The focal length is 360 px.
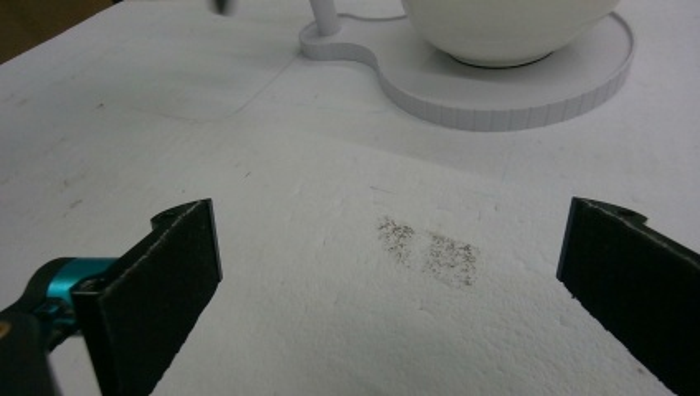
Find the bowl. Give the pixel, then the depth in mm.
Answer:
[504, 25], 189 mm

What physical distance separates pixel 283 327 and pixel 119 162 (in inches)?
8.00

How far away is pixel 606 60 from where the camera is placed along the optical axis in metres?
0.216

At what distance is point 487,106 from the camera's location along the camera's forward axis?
208 millimetres

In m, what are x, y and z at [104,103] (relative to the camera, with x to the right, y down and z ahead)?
(-0.238, -0.094, 0.347)

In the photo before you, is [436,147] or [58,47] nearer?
[436,147]

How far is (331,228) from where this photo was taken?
0.185 m

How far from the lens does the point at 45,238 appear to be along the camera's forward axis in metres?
0.226

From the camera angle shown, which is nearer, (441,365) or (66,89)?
(441,365)

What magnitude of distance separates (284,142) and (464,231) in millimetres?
134

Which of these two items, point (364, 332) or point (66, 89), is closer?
point (364, 332)

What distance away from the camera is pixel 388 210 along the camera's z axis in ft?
0.610

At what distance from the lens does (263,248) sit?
0.604ft

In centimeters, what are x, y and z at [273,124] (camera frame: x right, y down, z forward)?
(-5.5, -5.4, 26.1)

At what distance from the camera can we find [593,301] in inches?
3.23

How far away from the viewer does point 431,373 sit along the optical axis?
12.9 centimetres

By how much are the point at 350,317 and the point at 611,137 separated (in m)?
0.168

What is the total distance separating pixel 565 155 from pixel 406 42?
0.501 ft
